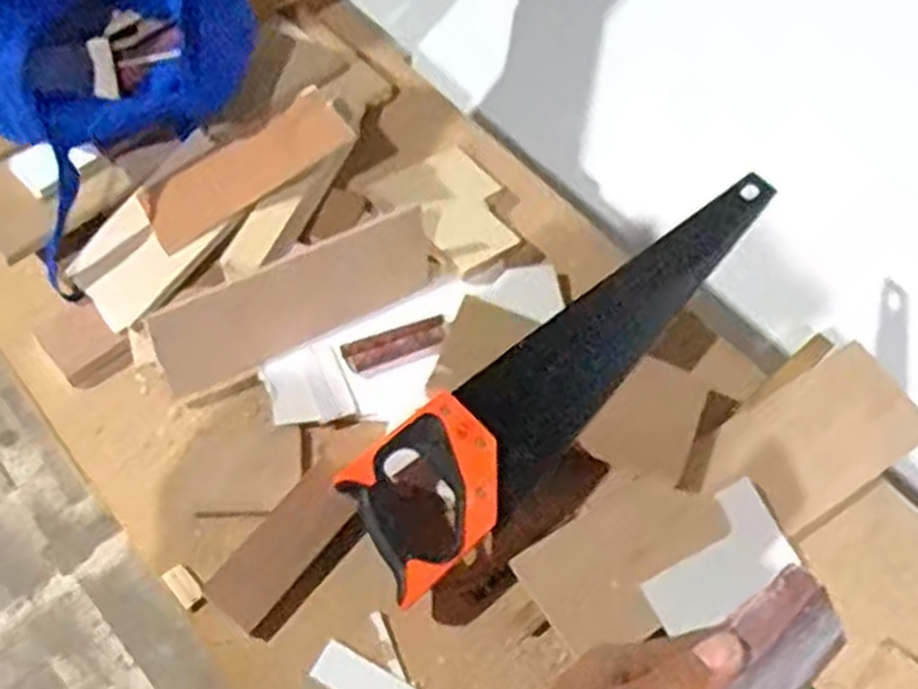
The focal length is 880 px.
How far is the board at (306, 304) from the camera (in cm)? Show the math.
Edges: (154, 361), (431, 243)
Actual size ≈ 24.9 cm
Size in pixels = √((431 − 154)² + (361 − 243)²) = 301 px
Distance = focal length × actual size ÷ size in pixels = 880 × 24.9 ÷ 301 = 72.8 cm
